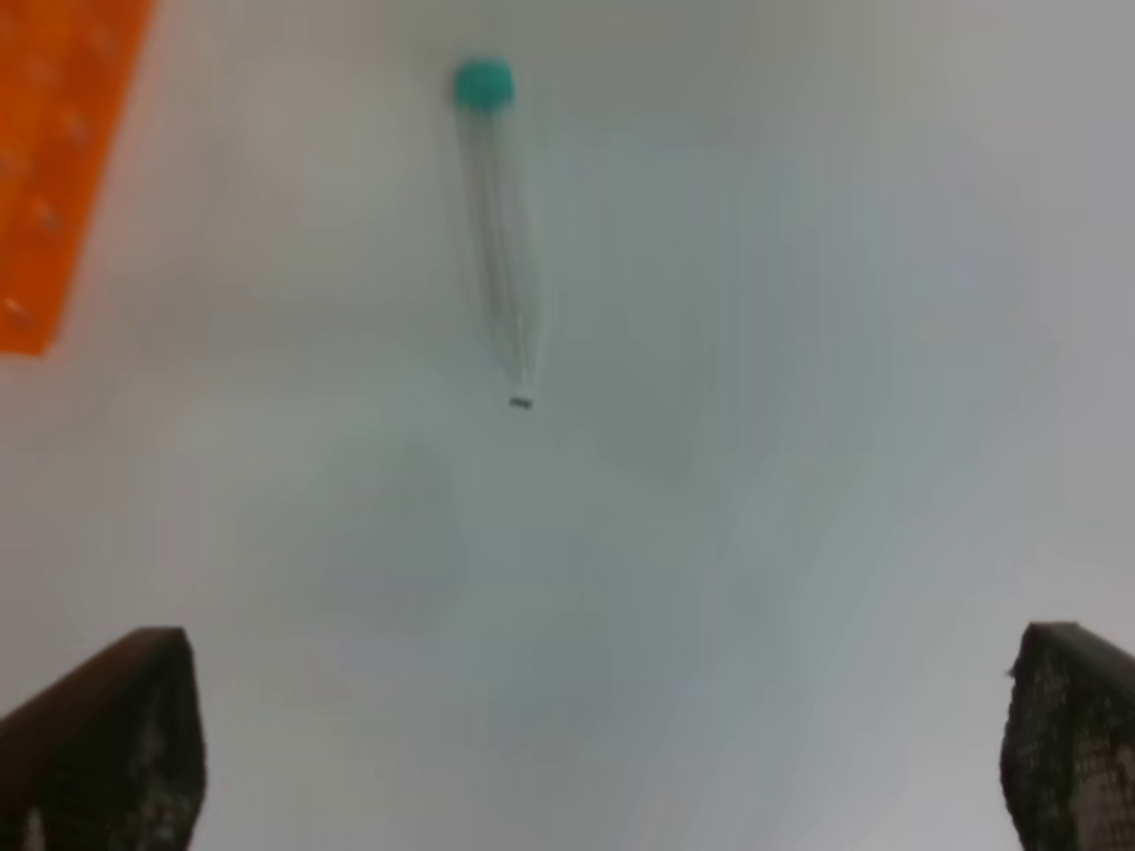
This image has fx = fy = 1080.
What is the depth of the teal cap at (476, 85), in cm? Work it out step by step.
Physical size: about 2.2 cm
Edge pixels: (454, 85), (513, 85)
Size in the image = 513 - 454 = 59 px
Distance from the camera = focal length * physical size / size in the image = 1080 * 2.2 / 59 = 40.3 cm
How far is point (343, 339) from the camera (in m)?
0.39
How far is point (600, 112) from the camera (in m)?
0.42
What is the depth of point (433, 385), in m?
0.39
